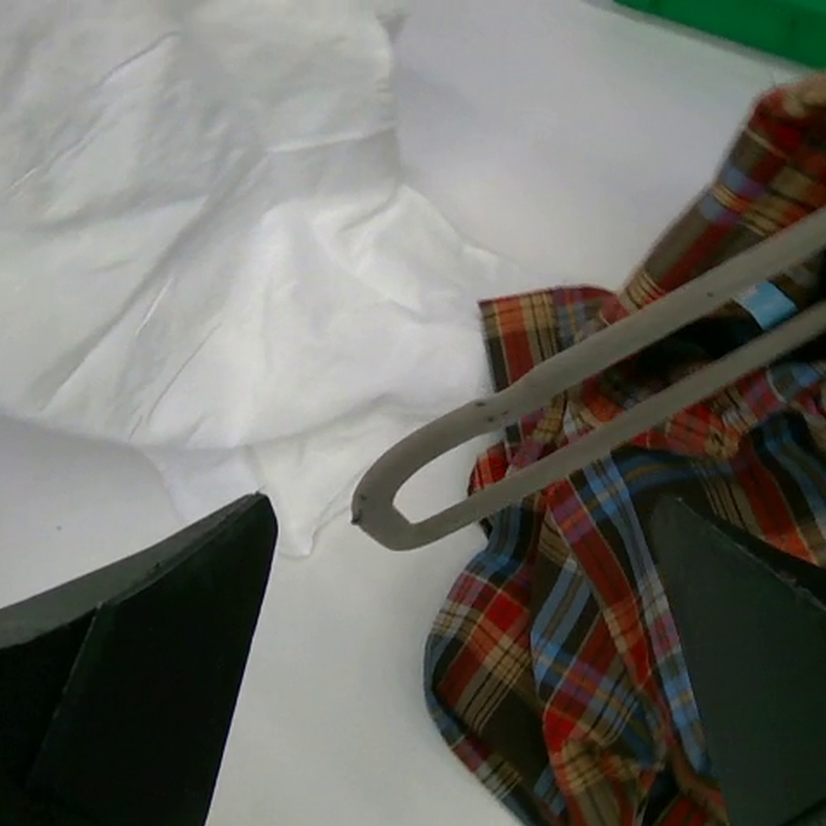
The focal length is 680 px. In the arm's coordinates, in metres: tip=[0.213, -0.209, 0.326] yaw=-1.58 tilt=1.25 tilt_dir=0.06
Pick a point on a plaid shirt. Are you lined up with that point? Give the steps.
Plaid shirt: pixel (559, 686)
Spot straight below the gripper: (554, 618)
Offset right in the image ≈ 0.001 m
Offset up in the image ≈ -0.037 m
Image right, in the arm's axes = (cos(yaw), sin(yaw)) = (cos(-1.58), sin(-1.58)) = (-0.009, -1.000)
Image up, in the arm's axes = (-sin(yaw), cos(yaw)) = (1.000, -0.009)
Move = offset right × image right + offset up × image up = 0.001 × (-0.009, -1.000) + (-0.037) × (1.000, -0.009) = (-0.037, -0.001) m
Goal = tip + move = (0.213, -0.209) + (-0.037, -0.001) = (0.176, -0.210) m
Distance to move = √((-0.037)² + (-0.001)²) = 0.037 m
Lined up (within 0.02 m)? 0.037 ≥ 0.02, so no
